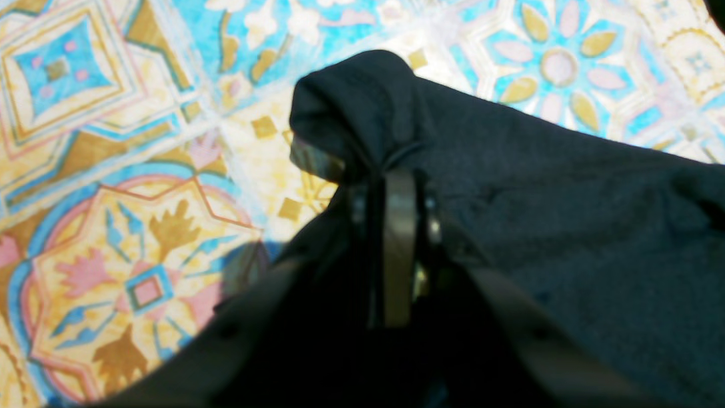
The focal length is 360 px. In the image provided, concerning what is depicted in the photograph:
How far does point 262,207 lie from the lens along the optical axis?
0.132m

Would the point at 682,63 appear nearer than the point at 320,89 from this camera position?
No

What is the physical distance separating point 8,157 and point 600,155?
0.213 meters

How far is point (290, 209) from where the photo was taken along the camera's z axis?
0.132 m

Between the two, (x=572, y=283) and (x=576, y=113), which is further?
(x=576, y=113)

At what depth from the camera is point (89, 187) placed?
13.5 cm

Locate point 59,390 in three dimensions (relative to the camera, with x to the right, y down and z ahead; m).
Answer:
(-0.096, 0.059, 0.120)

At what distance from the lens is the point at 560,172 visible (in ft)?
0.404

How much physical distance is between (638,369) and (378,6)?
164mm

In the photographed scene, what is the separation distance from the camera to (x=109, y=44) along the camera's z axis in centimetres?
14.8

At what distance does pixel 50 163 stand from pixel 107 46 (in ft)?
0.160

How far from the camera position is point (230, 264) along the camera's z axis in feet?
0.419

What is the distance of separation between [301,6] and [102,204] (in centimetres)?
10.6

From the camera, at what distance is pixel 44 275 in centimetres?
12.8

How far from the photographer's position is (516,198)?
0.121 metres

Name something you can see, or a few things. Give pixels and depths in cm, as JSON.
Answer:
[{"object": "t-shirt", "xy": [358, 106], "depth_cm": 11.9}]

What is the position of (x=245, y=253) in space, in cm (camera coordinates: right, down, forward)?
(-4.0, 1.7, 12.9)
